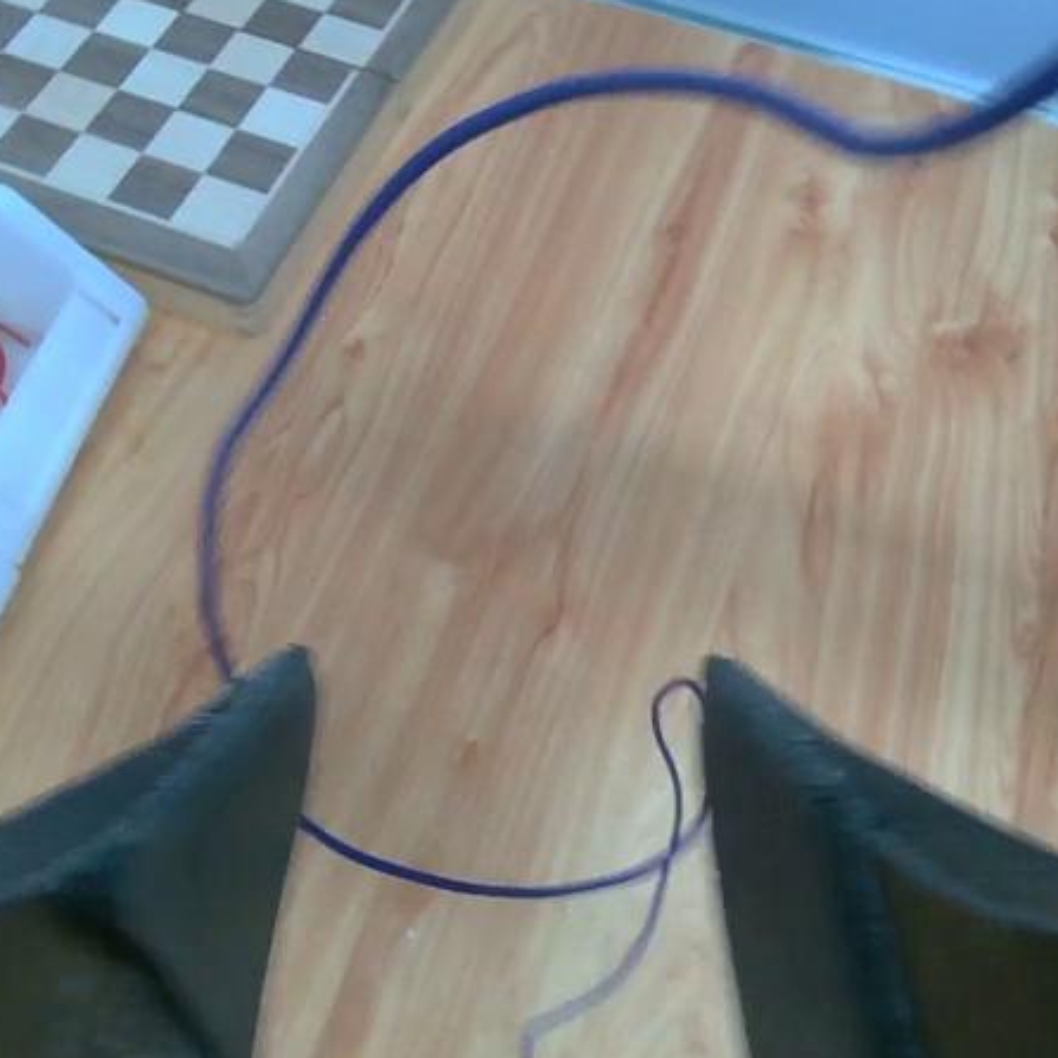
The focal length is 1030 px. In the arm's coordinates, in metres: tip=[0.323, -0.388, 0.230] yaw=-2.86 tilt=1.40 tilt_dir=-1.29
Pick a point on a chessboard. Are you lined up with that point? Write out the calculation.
Chessboard: at (164, 103)
Going straight down, the gripper lands at: (505, 927)
Gap right in the image ≈ -0.157 m
Gap up in the image ≈ 0.347 m
Image right, in the arm's axes = (cos(yaw), sin(yaw)) = (cos(-2.86), sin(-2.86)) = (-0.961, -0.278)
Image up, in the arm's axes = (-sin(yaw), cos(yaw)) = (0.278, -0.961)
Move = gap right × image right + gap up × image up = -0.157 × (-0.961, -0.278) + 0.347 × (0.278, -0.961) = (0.247, -0.290) m
New position = tip + move = (0.323, -0.388) + (0.247, -0.290) = (0.570, -0.678) m
Distance to move = √(0.247² + (-0.290)²) = 0.381 m
Lined up (within 0.02 m)? 0.381 ≥ 0.02, so no
